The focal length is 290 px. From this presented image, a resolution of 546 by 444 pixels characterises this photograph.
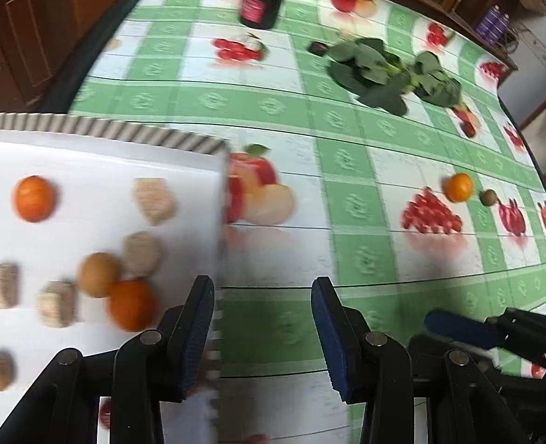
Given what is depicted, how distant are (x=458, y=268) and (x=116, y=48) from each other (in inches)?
17.89

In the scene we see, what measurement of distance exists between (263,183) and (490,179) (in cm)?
34.8

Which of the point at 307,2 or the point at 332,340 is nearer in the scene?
the point at 332,340

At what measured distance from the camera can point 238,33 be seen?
0.321 metres

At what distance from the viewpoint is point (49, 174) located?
17.1 cm

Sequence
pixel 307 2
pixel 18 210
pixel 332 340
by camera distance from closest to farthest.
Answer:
pixel 332 340 → pixel 18 210 → pixel 307 2

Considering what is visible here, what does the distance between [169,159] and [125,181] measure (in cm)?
3.8

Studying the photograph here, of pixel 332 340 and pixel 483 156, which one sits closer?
pixel 332 340

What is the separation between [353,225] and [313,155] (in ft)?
0.241

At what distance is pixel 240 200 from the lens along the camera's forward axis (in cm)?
21.9

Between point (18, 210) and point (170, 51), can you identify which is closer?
point (18, 210)

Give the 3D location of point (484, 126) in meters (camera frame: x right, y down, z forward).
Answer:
(0.396, -0.174, 0.406)

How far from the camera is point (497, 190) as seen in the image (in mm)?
330

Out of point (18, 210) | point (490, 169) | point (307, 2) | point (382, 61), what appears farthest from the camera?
point (307, 2)

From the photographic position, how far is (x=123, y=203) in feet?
0.607

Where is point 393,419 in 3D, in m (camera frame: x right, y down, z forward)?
(0.027, 0.044, 0.049)

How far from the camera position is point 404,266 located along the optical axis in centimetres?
23.1

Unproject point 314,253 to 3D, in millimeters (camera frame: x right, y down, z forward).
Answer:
(32, 24, 216)

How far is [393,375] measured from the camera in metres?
0.062

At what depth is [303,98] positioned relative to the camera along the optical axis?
0.287 metres

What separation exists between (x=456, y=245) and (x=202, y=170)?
26.0cm

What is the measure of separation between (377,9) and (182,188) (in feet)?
1.571

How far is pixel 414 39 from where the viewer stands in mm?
428
